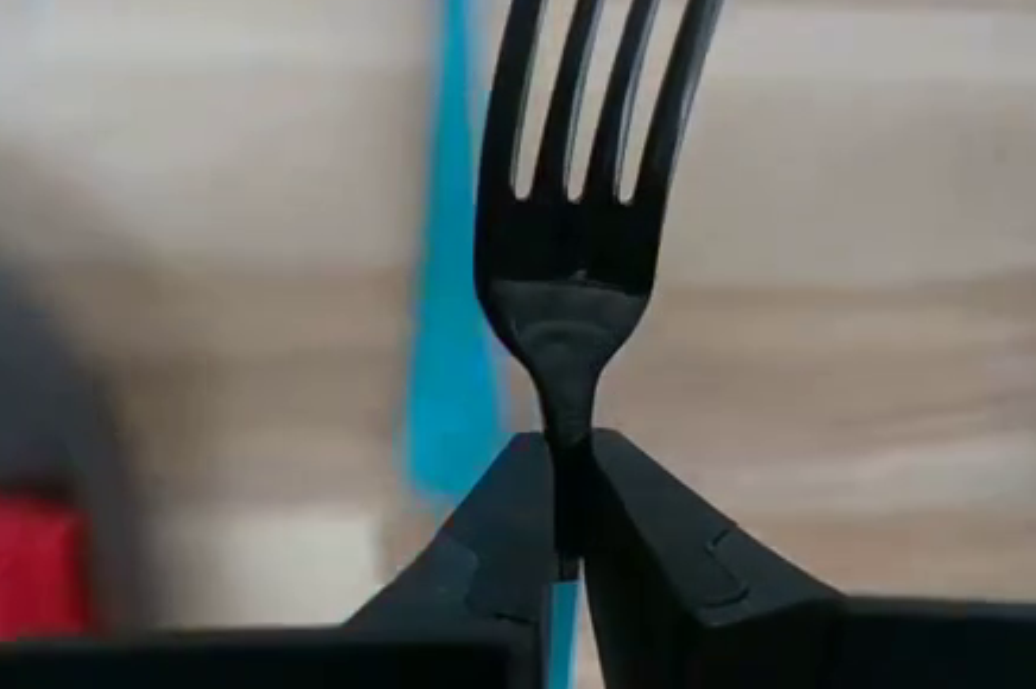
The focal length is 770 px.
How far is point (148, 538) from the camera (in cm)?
14.9
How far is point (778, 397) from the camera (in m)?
0.152
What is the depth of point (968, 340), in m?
0.152
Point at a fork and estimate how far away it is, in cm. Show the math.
Pixel: (564, 253)
Endpoints: (479, 193), (658, 239)
Apparent span = √((658 - 479)² + (239 - 193)²) = 185 px
Actual span ≈ 2.5 cm
Depth = focal length × actual span / apparent span = 770 × 2.5 / 185 = 10.4 cm
